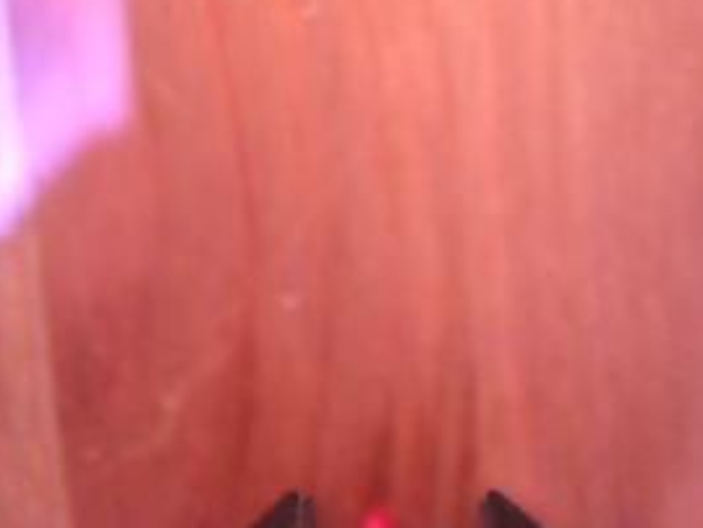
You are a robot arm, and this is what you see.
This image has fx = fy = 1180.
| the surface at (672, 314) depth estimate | 130 millimetres |
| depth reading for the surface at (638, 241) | 129 millimetres |
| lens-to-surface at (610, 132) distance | 128 millimetres |
